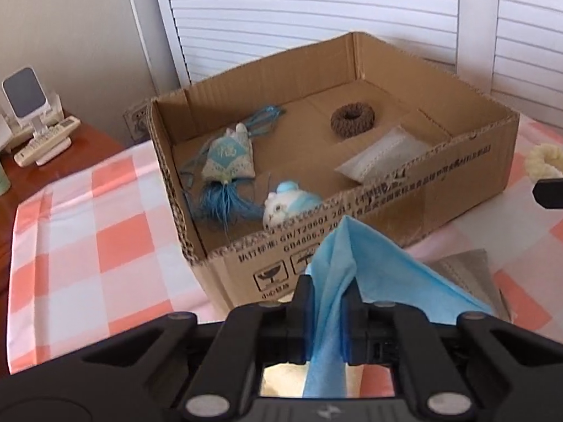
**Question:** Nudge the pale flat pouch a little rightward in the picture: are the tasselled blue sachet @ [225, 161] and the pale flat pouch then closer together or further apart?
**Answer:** further apart

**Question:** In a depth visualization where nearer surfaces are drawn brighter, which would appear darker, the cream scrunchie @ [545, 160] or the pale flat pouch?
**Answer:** the pale flat pouch

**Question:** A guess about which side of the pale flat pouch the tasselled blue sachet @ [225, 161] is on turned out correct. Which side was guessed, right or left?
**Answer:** left

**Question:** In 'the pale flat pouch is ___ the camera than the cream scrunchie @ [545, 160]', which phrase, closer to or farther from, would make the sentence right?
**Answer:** farther from

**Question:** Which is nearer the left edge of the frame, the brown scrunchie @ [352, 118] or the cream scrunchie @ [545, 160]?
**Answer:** the brown scrunchie

